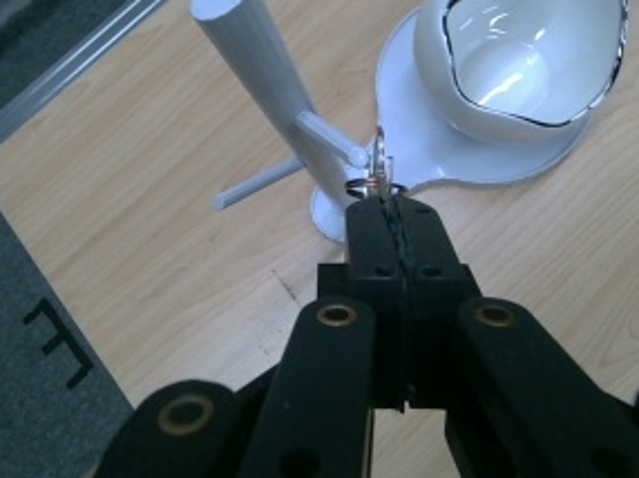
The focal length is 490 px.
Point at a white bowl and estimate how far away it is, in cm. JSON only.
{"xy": [519, 32], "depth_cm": 36.9}
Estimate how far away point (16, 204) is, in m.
0.42
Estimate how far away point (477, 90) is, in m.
0.38
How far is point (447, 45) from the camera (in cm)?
28.5
